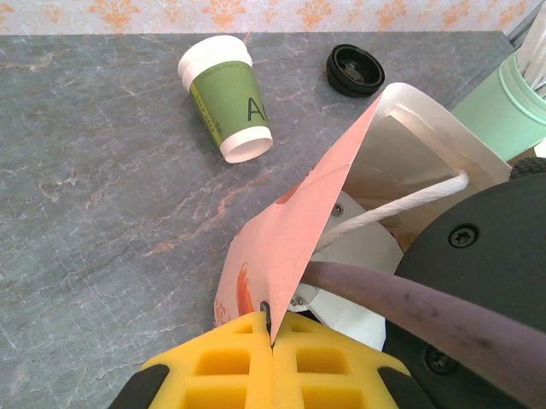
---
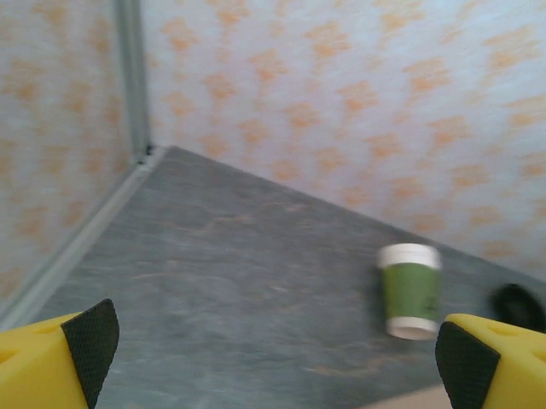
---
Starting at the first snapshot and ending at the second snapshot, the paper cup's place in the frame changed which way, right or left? Right.
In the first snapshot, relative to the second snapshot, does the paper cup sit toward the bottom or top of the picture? Top.
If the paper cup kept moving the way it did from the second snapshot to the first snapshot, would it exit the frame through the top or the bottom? The top.
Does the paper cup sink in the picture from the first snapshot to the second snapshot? Yes.
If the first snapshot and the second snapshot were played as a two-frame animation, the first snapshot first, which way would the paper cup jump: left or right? Right.
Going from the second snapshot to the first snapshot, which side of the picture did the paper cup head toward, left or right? Left.
